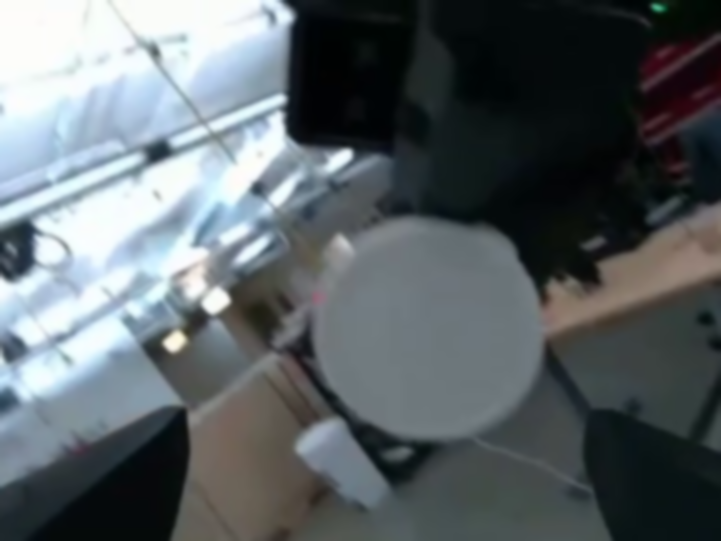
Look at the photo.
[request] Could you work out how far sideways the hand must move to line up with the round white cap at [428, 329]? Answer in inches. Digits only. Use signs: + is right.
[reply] +0.2
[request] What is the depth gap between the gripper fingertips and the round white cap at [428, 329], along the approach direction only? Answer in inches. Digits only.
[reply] 0.5
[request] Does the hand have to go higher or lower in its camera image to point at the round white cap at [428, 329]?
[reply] up
